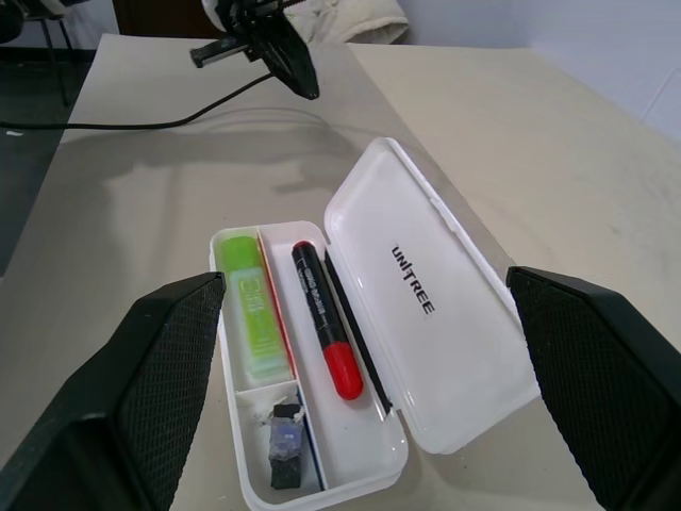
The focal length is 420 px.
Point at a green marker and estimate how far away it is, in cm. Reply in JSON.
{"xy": [263, 351], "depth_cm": 26.3}
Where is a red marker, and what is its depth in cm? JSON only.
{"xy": [336, 348], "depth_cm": 26.4}
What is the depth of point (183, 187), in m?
0.384
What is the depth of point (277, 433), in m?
0.225
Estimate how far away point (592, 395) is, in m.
0.070
